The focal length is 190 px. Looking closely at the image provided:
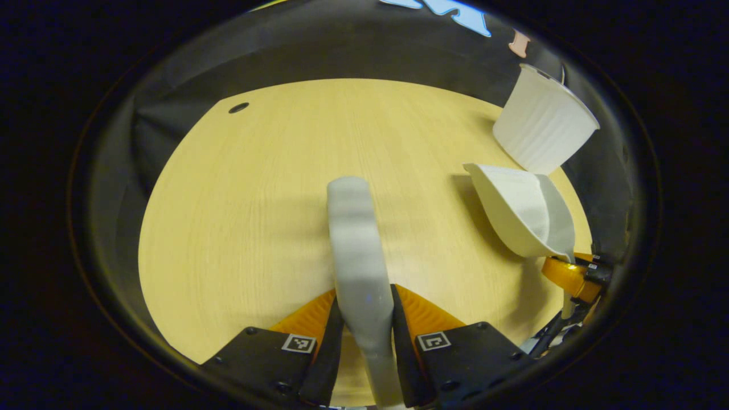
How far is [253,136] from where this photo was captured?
0.259 meters

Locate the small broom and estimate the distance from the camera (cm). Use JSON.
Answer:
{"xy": [354, 239], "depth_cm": 12.4}

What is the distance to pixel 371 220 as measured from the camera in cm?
13.2

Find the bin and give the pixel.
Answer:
(544, 128)

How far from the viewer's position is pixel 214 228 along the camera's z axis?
0.173 m

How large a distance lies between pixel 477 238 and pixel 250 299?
0.276 m

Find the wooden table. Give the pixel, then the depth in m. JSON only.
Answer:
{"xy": [239, 199], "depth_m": 0.199}

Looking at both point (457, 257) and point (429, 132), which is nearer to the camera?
point (457, 257)

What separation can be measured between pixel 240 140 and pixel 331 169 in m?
0.201

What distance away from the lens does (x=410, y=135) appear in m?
0.283

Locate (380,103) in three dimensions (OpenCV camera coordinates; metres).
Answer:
(0.035, -0.257, 0.335)

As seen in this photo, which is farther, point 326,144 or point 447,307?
point 326,144

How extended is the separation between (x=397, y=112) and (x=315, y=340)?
0.402 meters

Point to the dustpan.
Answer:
(524, 210)

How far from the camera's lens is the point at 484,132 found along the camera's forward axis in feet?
1.065

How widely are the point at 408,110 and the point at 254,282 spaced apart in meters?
0.424

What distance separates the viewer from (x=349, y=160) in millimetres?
240

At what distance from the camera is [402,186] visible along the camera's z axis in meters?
0.227

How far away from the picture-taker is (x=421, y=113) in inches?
12.98

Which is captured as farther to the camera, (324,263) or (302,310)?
(324,263)

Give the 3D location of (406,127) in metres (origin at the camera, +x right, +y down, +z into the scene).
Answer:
(0.077, -0.165, 0.295)
